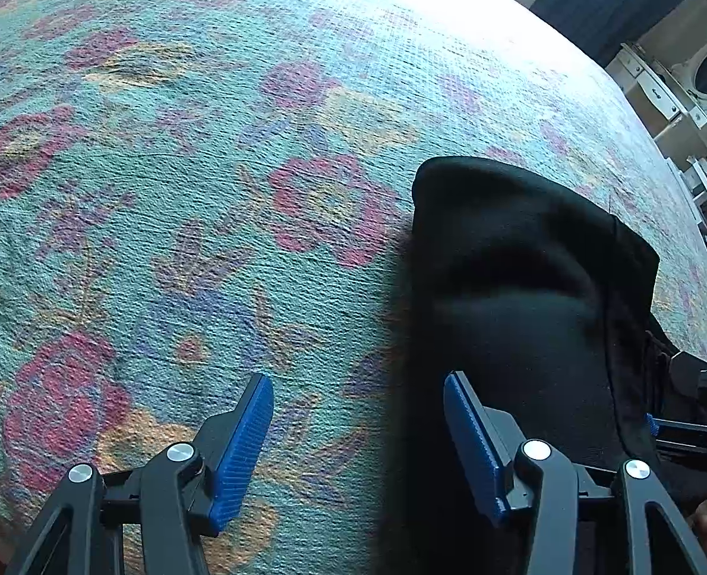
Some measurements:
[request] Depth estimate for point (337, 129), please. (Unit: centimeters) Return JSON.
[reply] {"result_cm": 20.9}
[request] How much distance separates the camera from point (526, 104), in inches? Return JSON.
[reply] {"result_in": 14.9}
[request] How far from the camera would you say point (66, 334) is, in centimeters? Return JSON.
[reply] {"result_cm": 10.7}
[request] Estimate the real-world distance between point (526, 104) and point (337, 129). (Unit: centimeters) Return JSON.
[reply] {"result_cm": 31.2}
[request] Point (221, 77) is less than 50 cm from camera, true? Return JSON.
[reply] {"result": true}
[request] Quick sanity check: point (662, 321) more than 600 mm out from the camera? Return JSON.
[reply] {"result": false}
